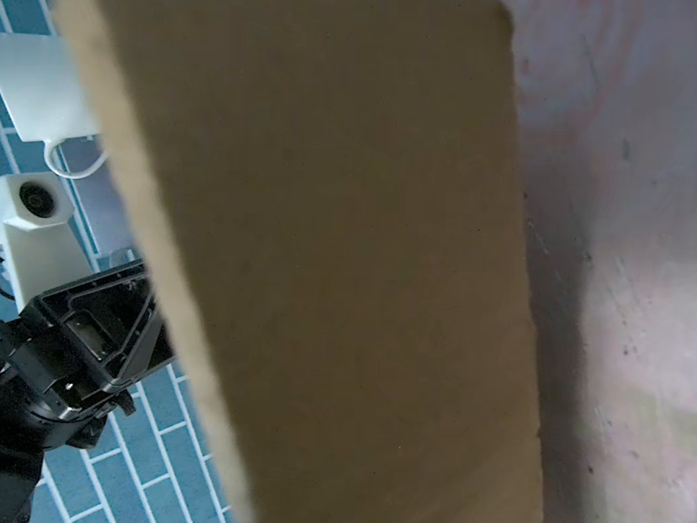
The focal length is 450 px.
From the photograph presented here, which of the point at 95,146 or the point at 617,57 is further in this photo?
the point at 95,146

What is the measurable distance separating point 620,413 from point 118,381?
30.9cm

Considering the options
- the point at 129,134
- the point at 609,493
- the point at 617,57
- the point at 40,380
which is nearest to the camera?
the point at 129,134

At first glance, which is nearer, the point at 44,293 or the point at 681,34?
the point at 681,34

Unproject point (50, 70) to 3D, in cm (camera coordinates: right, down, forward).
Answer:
(-24.3, -15.0, 49.3)

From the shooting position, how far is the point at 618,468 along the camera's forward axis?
93 millimetres

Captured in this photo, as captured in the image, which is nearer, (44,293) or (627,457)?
(627,457)

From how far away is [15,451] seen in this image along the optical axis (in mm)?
387

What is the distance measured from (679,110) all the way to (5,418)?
44.7 cm

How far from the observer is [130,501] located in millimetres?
733

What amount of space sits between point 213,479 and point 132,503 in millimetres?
104

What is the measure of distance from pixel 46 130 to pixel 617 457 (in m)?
0.547

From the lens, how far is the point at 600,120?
0.082 m

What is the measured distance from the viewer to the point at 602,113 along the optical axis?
8.1 cm

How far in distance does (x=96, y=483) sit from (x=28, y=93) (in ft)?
1.601

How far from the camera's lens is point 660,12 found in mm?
68

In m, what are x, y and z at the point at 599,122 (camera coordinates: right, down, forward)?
(0.050, -0.026, 0.082)

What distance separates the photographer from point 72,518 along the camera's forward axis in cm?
70.6

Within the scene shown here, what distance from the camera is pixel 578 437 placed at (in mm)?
103

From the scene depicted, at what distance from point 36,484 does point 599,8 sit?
1.442 ft

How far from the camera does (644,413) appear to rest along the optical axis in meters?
0.084

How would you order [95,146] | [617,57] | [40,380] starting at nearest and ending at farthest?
1. [617,57]
2. [40,380]
3. [95,146]

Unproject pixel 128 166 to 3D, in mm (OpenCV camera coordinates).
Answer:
(-20, -8, 53)
